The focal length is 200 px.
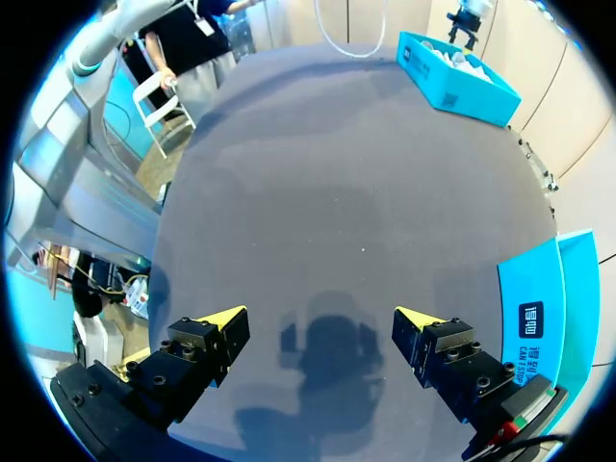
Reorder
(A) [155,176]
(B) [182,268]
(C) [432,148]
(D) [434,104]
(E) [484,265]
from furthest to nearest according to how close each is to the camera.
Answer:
1. (A) [155,176]
2. (D) [434,104]
3. (C) [432,148]
4. (B) [182,268]
5. (E) [484,265]

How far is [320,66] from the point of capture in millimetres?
492

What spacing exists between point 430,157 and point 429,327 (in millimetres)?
366

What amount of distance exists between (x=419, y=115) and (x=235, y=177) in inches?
17.21

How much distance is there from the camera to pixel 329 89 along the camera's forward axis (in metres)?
0.430

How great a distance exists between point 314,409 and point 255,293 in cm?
19.4

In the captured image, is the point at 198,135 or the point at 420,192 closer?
the point at 420,192

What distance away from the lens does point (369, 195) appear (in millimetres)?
312

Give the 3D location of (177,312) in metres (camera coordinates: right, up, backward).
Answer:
(-0.245, -0.128, -0.264)

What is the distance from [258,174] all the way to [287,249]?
0.506 feet

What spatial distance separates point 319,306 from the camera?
0.857 feet

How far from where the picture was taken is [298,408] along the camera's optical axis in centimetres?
21.0

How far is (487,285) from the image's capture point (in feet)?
0.808

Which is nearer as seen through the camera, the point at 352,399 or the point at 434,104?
the point at 352,399

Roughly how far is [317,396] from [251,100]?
0.659 m

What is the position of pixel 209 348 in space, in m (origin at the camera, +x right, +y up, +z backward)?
(-0.047, -0.047, -0.066)

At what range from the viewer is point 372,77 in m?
0.451

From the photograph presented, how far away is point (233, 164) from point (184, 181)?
12.6cm

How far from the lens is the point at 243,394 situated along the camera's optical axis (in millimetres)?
218

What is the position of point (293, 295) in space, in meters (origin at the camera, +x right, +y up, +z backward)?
(-0.039, -0.080, -0.268)

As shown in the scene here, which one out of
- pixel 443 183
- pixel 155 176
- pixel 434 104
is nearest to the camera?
pixel 443 183

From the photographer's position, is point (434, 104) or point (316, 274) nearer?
point (316, 274)

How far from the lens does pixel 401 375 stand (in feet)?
0.714
